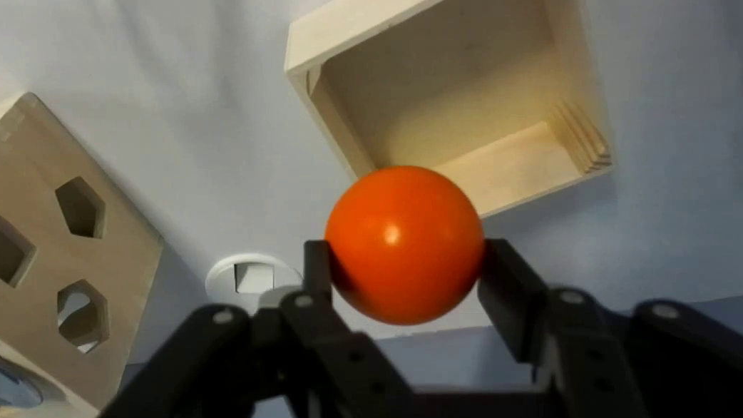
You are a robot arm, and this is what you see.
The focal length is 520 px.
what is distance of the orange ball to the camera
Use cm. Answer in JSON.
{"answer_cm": 15.1}

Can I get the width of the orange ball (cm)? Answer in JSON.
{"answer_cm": 4.8}

